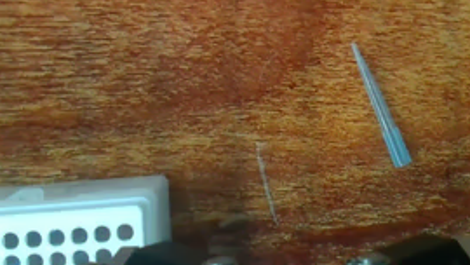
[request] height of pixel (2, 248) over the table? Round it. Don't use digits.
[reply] five centimetres
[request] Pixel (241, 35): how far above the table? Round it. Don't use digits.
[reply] zero centimetres
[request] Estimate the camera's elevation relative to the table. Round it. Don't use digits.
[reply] forty-two centimetres
